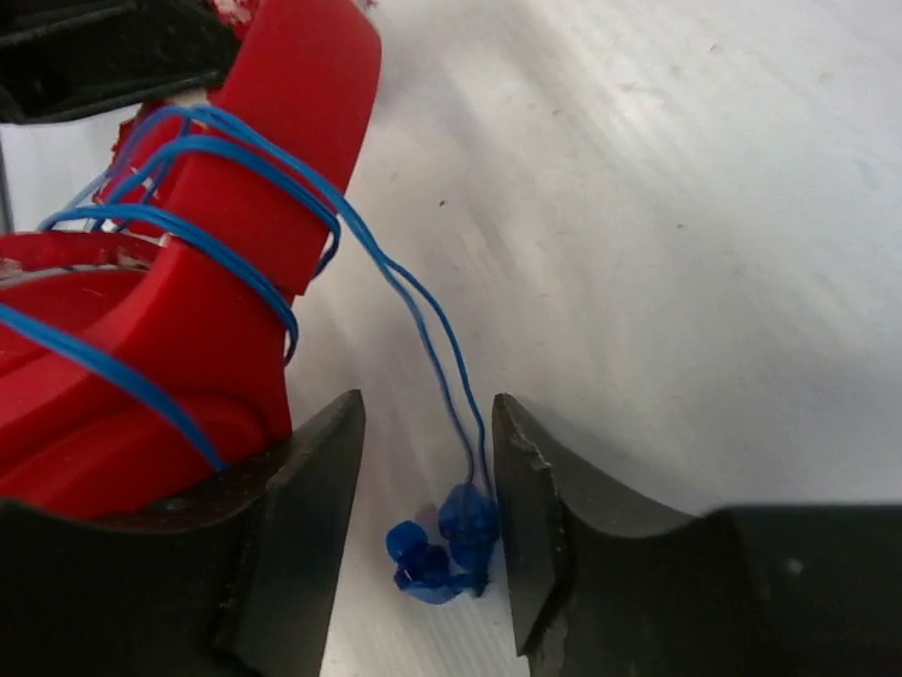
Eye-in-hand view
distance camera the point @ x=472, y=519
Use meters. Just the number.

0.147

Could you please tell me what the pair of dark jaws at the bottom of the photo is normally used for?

Gripping and holding objects

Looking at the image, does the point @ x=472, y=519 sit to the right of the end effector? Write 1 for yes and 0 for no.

1

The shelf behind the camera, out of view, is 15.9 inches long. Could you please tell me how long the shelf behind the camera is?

15.9 inches

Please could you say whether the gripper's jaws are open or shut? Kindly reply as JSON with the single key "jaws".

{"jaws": "open"}

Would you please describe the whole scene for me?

A close-up view shows a red plastic object on the left with thin blue cord around it, above a pale, marked surface. Two strands of the cord run down to small blue pieces near a pair of dark gripper jaws. Part of another dark object is visible at the upper left.

